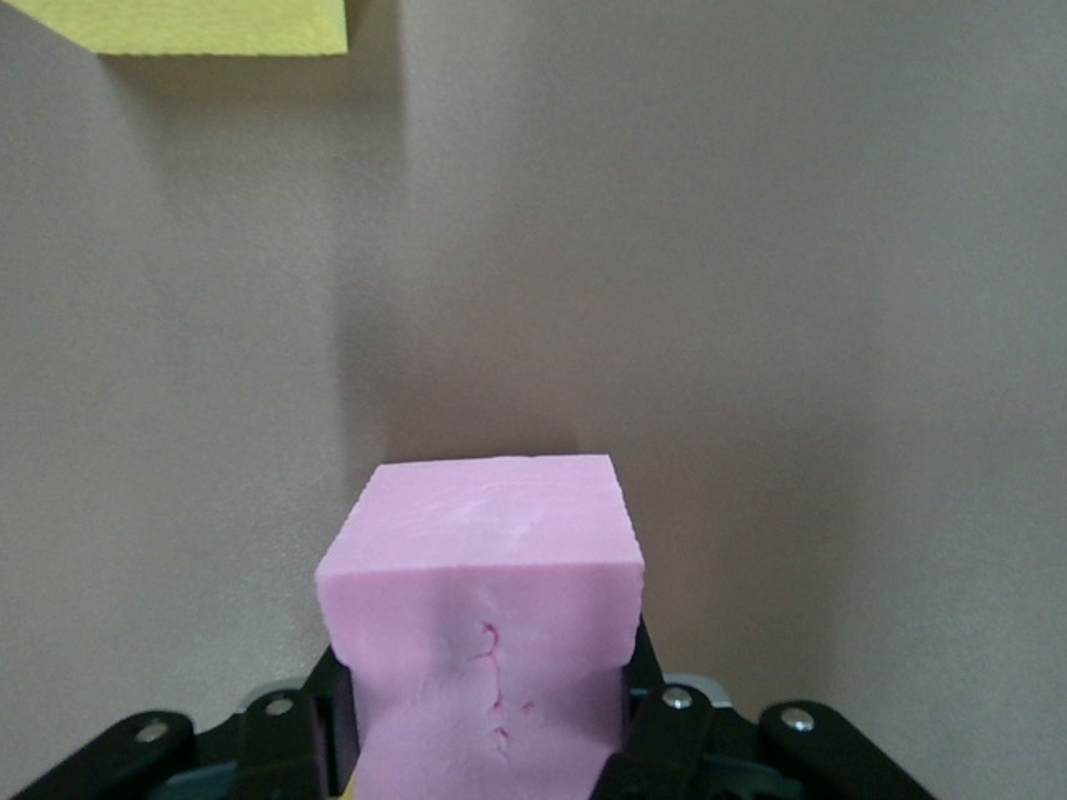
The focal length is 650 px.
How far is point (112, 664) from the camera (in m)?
0.180
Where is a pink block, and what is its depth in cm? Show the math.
Position in the image: (479, 582)
Endpoints: (327, 627), (636, 627)
Size in pixels = 636 - 327 = 309 px
True size ~ 5.7 cm
Distance from the camera = focal length * true size / size in pixels = 650 * 5.7 / 309 = 12.0 cm
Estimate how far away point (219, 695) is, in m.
0.186
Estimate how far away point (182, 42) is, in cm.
14.7
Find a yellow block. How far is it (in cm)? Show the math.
Position in the image: (105, 25)
Endpoints: (50, 27), (344, 27)
Size in pixels = 344 - 50 = 294 px
True size ~ 6.1 cm
Distance from the camera = focal length * true size / size in pixels = 650 * 6.1 / 294 = 13.5 cm
